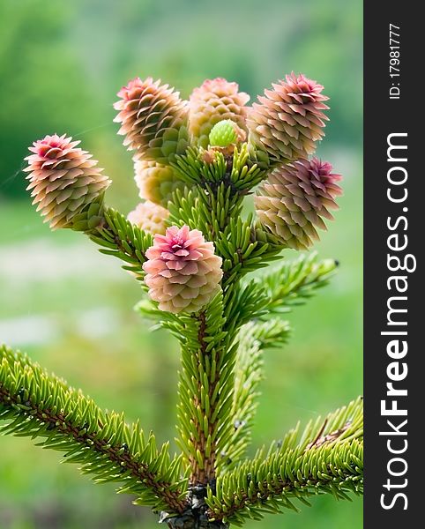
**I'm curious how wide the spruce branch at 295,470 is. No need to be exact.**
around 0.03 metres

**I'm curious how wide the green spruce cone at 298,201 is. No need to be exact.**
around 0.03 metres

**I'm curious how wide the spruce cone at 287,121 is. No need to be exact.**
around 0.03 metres

**Let me know the depth of the spruce cone at 287,121. No need to be exact.**
around 0.45 metres

**The spruce branch at 295,470 is how far from the camera? No need to be exact.**
around 0.45 metres

**The spruce cone at 287,121 and the green spruce cone at 298,201: distance? No need to be exact.**
around 0.03 metres

